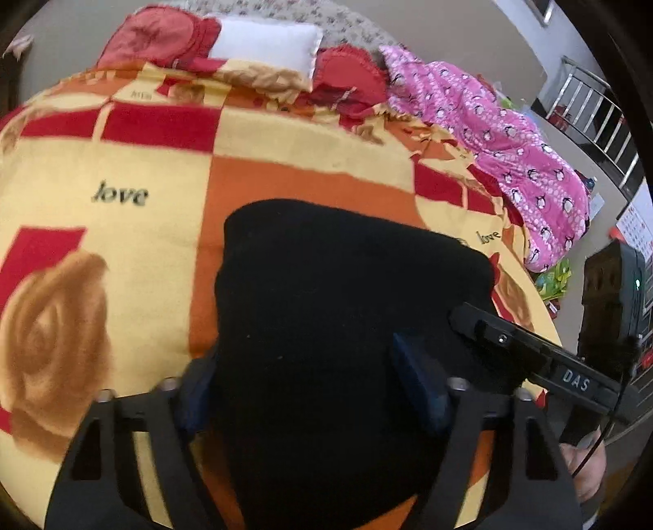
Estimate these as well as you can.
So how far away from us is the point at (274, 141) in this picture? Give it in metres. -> about 0.219 metres
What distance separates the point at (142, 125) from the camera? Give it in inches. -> about 6.5 inches
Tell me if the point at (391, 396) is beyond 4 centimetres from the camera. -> yes
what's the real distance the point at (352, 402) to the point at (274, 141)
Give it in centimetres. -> about 22.5 centimetres
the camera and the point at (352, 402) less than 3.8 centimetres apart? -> no
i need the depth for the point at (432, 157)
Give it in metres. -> about 0.607 metres
